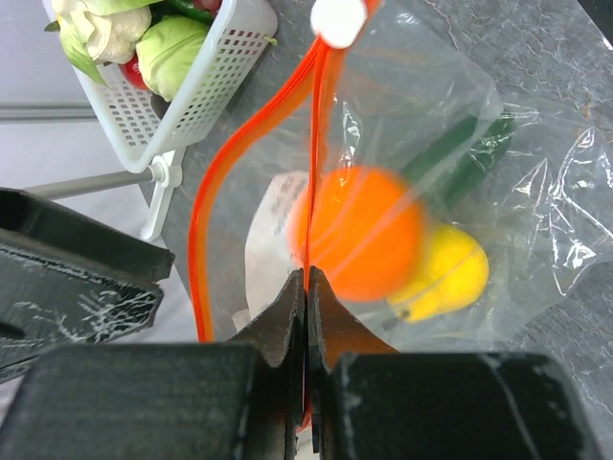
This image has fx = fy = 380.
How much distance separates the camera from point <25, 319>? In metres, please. 0.098m from the camera.
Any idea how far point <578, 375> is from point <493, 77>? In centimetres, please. approx 23.3cm
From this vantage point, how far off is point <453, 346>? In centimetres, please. Approximately 34.3cm.
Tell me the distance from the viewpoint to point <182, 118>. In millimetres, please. Around 405mm.
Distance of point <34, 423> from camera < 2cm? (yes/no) no
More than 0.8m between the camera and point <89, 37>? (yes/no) no
